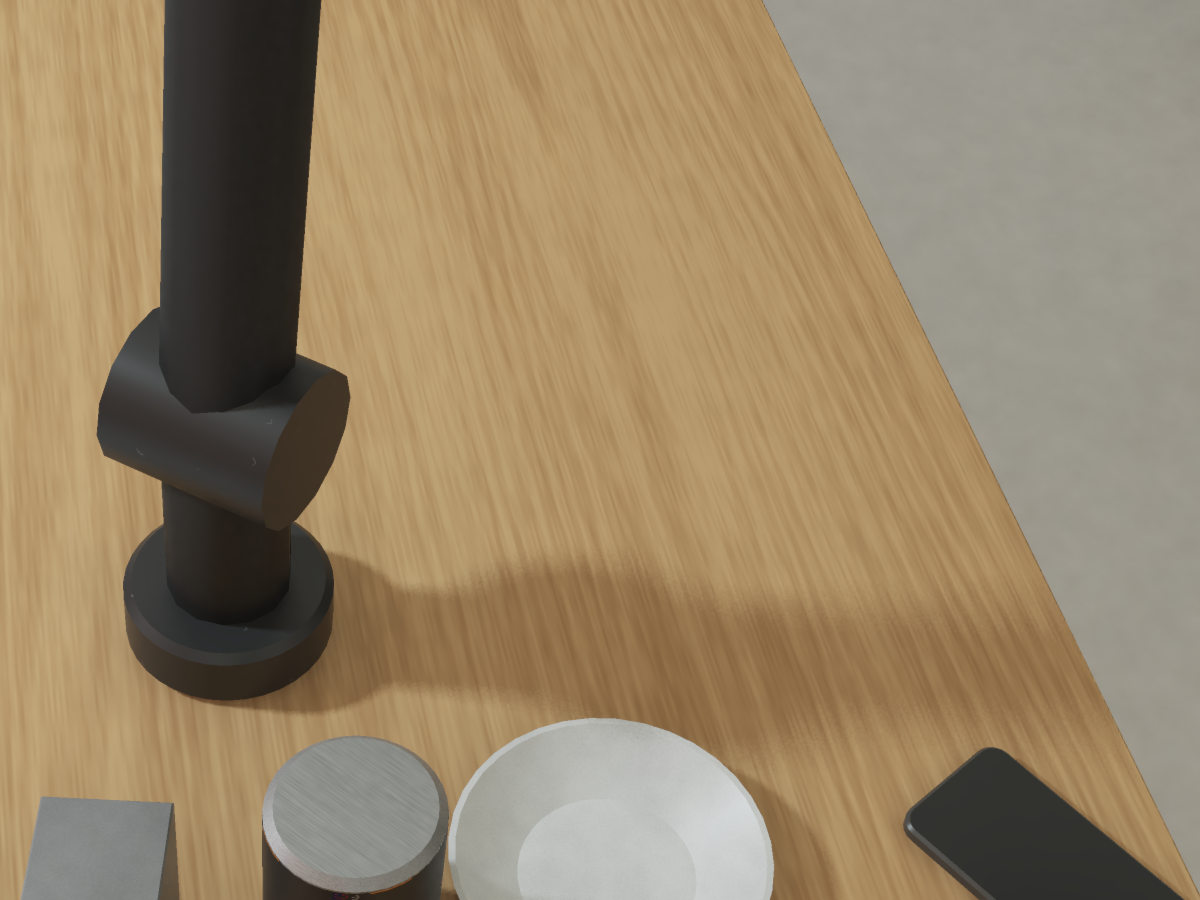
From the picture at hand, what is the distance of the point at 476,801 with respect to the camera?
95.1 cm

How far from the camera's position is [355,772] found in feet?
2.780

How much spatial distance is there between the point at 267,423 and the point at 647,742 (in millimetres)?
242

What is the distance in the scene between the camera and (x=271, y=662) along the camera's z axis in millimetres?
983

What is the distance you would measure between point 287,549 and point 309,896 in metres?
0.205

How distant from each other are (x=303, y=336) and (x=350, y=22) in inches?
11.78

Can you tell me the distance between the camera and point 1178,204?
2.876m

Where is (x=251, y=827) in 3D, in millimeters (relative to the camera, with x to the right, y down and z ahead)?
(-157, 171, 952)

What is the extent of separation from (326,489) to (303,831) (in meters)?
0.302

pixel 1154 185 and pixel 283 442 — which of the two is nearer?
pixel 283 442

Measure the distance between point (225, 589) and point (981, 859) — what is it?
0.370 meters

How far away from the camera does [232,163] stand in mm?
802

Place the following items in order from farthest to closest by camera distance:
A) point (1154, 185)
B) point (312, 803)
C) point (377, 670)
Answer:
point (1154, 185)
point (377, 670)
point (312, 803)

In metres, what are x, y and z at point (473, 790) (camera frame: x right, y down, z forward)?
(-0.057, 0.154, 0.953)

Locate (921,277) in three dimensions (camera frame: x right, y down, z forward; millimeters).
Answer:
(413, -222, 2709)

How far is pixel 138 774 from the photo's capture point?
965 millimetres

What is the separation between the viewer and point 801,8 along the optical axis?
3.097m

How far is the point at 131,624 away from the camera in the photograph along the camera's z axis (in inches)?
39.01

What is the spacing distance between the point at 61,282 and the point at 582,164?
1.074 ft

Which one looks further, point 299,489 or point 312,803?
point 299,489

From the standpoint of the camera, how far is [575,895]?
942 mm

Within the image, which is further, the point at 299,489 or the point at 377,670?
the point at 377,670

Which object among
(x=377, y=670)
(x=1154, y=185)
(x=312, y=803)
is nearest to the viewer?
(x=312, y=803)
